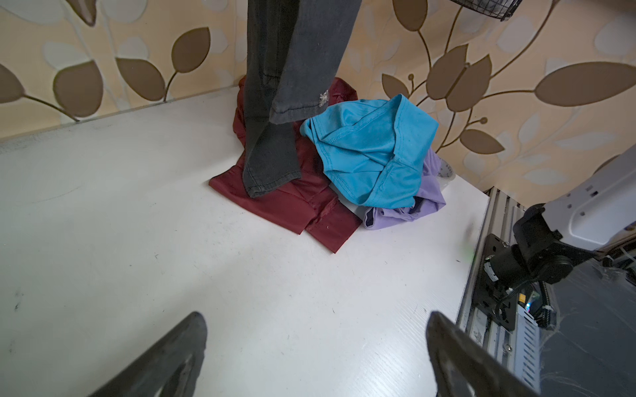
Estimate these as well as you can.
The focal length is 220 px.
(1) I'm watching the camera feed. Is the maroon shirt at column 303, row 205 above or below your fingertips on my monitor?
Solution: above
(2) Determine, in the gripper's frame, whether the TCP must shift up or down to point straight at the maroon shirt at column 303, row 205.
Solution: down
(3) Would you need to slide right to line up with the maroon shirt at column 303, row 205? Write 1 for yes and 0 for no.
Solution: 0
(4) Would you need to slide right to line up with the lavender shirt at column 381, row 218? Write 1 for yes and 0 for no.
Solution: 1
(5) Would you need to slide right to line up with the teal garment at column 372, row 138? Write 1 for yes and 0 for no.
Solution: 1
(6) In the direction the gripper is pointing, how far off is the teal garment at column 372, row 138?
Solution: 38.2 cm
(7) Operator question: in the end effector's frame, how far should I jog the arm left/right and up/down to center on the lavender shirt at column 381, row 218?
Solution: right: 12.7 cm, down: 13.8 cm
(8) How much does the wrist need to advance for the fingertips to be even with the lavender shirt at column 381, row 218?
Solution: 30.4 cm
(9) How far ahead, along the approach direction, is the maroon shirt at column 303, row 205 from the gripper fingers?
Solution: 29.7 cm
